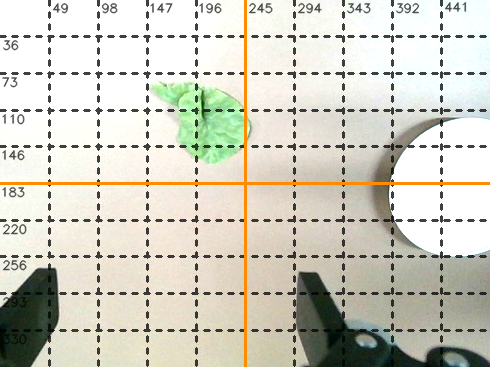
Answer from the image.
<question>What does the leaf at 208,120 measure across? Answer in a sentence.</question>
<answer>I'd estimate 0.088 meters.</answer>
